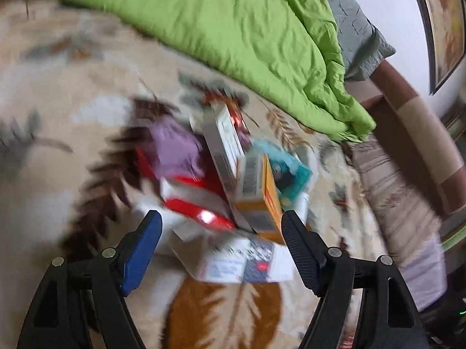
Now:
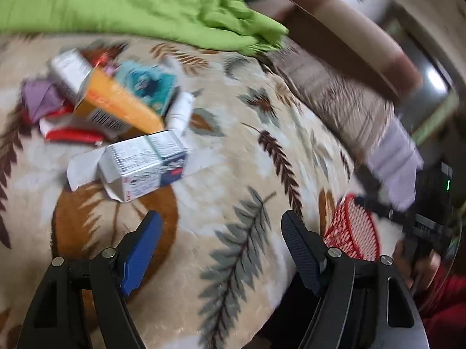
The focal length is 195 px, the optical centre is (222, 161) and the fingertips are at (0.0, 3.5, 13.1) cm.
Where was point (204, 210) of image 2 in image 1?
[298, 314]
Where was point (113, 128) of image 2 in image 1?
[262, 228]
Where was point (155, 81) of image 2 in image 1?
[292, 176]
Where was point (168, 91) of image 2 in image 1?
[299, 189]
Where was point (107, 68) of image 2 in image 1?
[239, 131]
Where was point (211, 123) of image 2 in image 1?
[312, 225]
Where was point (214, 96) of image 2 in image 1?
[317, 193]
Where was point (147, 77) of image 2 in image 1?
[285, 169]
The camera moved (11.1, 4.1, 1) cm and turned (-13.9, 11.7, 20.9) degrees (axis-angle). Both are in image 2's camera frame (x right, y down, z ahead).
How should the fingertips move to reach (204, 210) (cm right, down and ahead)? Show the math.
Same point in image 1: (298, 314)
Lens distortion: too large to triangulate
Depth ≈ 19.2 cm
Right of the camera ≈ -1.8 cm
Down from the camera ≈ 5.0 cm
Offset = (right, down, depth) - fingertips = (-1.8, 5.0, 19.2) - (0.0, 3.5, 13.1) = (-1.8, 1.5, 6.1) cm
Between the fingers? no
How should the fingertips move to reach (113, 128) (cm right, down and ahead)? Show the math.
Same point in image 1: (262, 228)
Lens distortion: too large to triangulate
Depth ≈ 15.9 cm
Right of the camera ≈ -10.2 cm
Down from the camera ≈ -3.1 cm
Offset = (right, down, depth) - fingertips = (-10.2, -3.1, 15.9) - (0.0, 3.5, 13.1) = (-10.2, -6.6, 2.8) cm
Between the fingers? no
